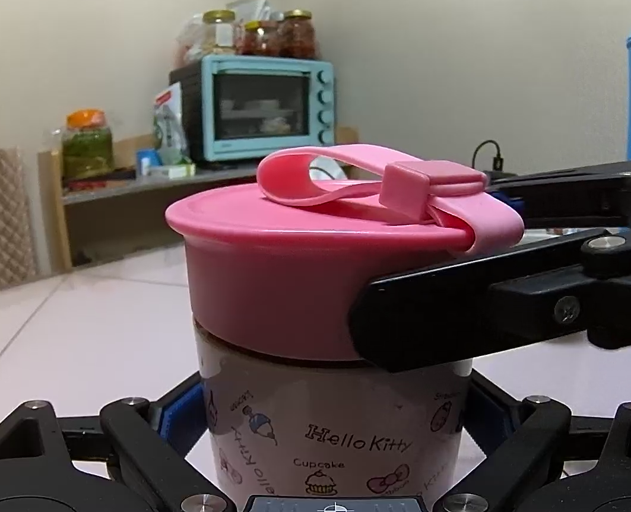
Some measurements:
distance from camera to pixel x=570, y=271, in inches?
2.9
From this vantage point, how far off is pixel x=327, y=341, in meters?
0.083
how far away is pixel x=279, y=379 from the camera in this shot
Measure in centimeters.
8.8
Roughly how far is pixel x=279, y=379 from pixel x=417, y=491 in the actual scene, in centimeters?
5.1
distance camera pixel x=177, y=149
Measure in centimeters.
110.0
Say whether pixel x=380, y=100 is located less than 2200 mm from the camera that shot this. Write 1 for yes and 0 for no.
1
